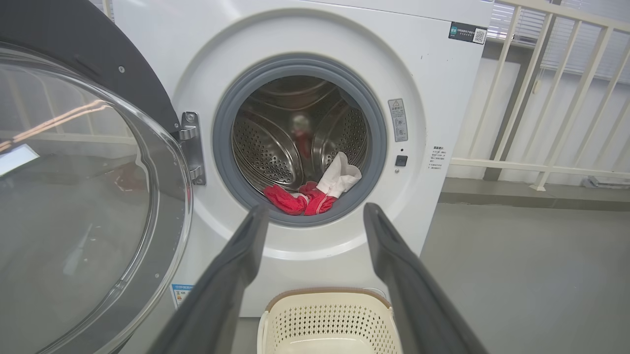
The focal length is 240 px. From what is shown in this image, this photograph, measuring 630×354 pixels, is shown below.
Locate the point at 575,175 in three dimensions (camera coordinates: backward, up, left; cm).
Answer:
(-148.1, 9.5, -170.0)

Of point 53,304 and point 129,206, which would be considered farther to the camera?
point 129,206

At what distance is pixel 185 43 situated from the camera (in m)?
0.365

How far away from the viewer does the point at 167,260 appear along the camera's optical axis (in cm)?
32.6

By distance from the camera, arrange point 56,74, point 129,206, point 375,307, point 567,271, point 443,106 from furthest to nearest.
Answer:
point 567,271 > point 375,307 > point 443,106 > point 129,206 > point 56,74

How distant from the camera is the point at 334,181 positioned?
0.576m

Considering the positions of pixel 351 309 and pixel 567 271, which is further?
pixel 567 271

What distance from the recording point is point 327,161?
0.839 metres

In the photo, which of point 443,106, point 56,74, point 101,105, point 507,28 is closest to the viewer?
point 56,74

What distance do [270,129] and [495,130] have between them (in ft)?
4.873

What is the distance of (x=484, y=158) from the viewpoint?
1.568 m

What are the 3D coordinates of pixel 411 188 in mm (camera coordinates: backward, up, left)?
(-500, 4, -201)

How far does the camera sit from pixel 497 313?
0.721 meters

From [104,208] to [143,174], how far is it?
6.2 cm

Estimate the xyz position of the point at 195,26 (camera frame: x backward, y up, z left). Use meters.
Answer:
(-0.357, 0.253, 0.187)

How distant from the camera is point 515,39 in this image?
1203 millimetres

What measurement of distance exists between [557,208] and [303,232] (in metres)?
1.781

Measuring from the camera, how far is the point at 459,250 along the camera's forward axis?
1010mm

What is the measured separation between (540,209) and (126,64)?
2024mm

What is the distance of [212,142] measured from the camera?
450 millimetres

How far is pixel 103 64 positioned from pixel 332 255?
1.654 feet

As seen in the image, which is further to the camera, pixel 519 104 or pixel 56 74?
pixel 519 104

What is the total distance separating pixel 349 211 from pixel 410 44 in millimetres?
335
